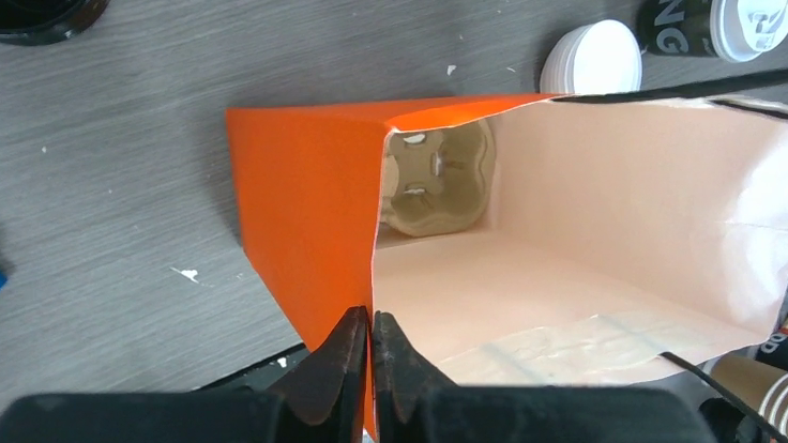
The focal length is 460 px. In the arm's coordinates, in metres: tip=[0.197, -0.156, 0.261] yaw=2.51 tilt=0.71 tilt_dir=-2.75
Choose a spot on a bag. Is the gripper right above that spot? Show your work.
Bag: at (620, 262)
Where the gripper would land: (333, 283)
Error right in the picture ≈ 0.204 m
Error up in the picture ≈ -0.026 m (measured in the arm's xy plane; from this camera angle, the point appears above the landing spot)
Picture right, in the arm's axes = (cos(yaw), sin(yaw)) = (cos(2.51), sin(2.51)) = (-0.807, 0.590)
Picture up, in the arm's axes = (-sin(yaw), cos(yaw)) = (-0.590, -0.807)
Move = error right · picture right + error up · picture up = 0.204 · (-0.807, 0.590) + (-0.026) · (-0.590, -0.807) = (-0.149, 0.141) m
Target = tip + move = (0.197, -0.156) + (-0.149, 0.141) = (0.048, -0.015) m
Distance to move = √((-0.149)² + 0.141²) = 0.205 m
Lined up (within 0.02 m)? 0.205 ≥ 0.02, so no
